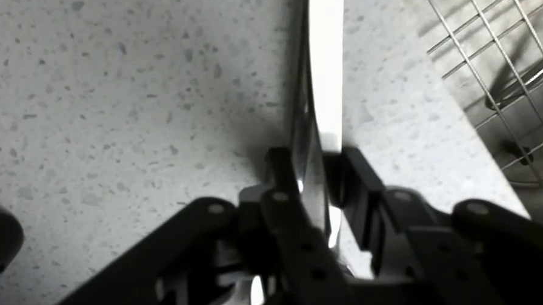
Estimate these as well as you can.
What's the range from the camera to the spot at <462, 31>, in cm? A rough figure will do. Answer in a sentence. In camera coordinates, the spot at <462, 31> has a depth of 39 cm.
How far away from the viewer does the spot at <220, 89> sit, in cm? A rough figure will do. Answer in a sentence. The camera is separated from the spot at <220, 89> by 16 cm.
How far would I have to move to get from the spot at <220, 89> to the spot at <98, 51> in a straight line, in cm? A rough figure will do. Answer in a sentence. The distance of the spot at <220, 89> from the spot at <98, 51> is about 4 cm.
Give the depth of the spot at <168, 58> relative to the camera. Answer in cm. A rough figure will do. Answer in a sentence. In this image, the depth of the spot at <168, 58> is roughly 15 cm.
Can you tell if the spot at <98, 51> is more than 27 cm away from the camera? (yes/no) No.
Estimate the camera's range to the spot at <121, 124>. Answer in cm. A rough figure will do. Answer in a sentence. The z-distance from the camera to the spot at <121, 124> is 16 cm.
